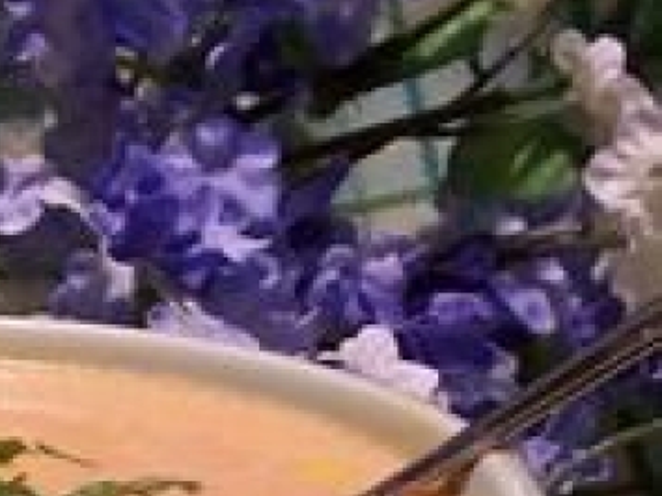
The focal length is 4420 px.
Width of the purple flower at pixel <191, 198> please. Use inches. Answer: Just about 1.0 inches.
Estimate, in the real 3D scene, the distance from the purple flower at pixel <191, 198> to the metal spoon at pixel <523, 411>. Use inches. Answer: approx 3.9 inches
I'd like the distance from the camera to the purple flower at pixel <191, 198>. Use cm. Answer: Approximately 58.0 centimetres.
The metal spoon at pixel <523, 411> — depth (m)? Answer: About 0.491 metres from the camera.
